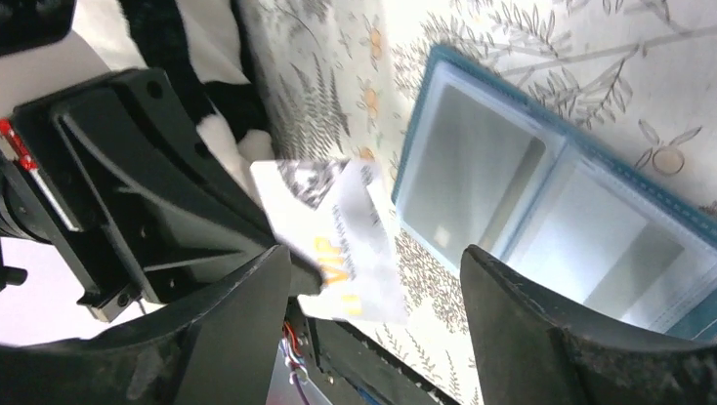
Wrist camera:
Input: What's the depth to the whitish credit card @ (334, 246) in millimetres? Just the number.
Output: 176
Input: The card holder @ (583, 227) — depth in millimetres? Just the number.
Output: 153
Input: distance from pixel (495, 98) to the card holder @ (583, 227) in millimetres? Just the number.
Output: 62
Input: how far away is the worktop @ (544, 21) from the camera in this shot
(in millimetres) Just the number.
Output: 157
